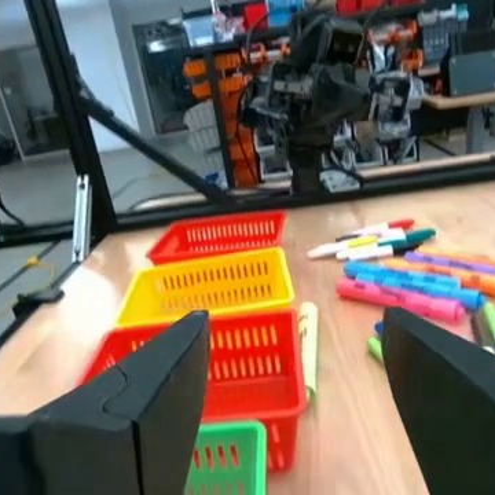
After a pan to centre the orange marker located at [490, 283] that goes twice as far as needed, on which side of centre does the orange marker located at [490, 283] end up, right or left?
=> Left.
If a line-scan sensor read this frame column by column starting from the left edge, which would it capture first, the orange marker located at [490, 283] or the yellow marker located at [307, 308]?
=> The yellow marker.
